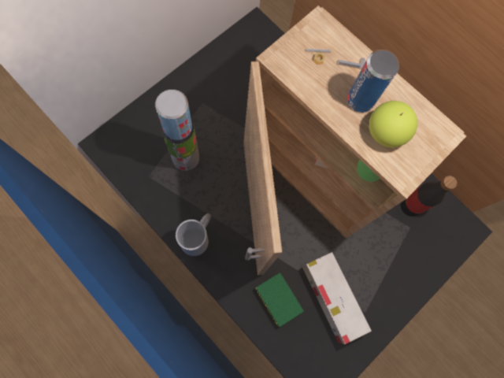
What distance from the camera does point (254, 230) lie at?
1154 millimetres

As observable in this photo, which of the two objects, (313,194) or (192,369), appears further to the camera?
(313,194)

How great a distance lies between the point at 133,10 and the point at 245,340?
150.9cm

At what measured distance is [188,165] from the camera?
3.988ft

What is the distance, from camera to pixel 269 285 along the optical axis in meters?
1.16

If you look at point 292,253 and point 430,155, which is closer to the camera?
point 430,155

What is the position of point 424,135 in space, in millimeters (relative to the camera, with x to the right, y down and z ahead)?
(320, -100, 850)

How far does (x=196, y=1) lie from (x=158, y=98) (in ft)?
1.19

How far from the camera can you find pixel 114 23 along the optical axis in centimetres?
99.3

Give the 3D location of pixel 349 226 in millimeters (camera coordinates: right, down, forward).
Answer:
(259, 100, 1223)

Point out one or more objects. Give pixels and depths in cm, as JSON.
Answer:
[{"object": "can", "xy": [174, 114], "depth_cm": 93.0}, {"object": "bottle", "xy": [427, 196], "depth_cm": 111.3}]

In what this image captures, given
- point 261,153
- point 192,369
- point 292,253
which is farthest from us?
point 292,253

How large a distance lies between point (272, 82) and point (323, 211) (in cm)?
39.7

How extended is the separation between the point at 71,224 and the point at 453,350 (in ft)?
6.00

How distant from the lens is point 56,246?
74.5cm

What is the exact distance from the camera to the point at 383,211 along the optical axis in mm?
925

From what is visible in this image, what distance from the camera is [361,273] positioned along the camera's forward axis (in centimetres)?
120.6

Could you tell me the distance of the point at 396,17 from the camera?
131.0cm
